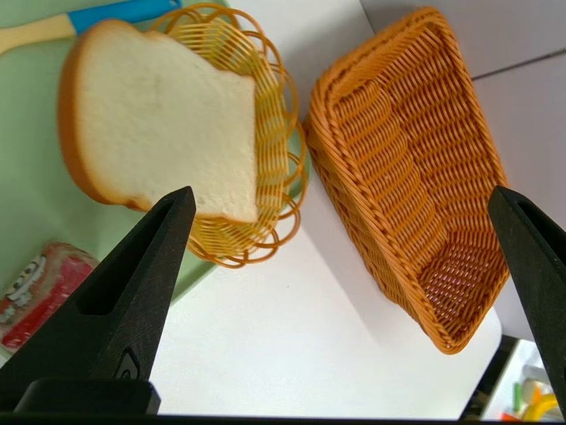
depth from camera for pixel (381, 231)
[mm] 305 mm or so.
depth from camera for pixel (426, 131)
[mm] 416 mm or so.
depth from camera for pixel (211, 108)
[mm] 255 mm or so.
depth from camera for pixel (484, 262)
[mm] 423 mm or so.
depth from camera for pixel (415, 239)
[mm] 436 mm or so.
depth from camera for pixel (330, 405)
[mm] 381 mm or so.
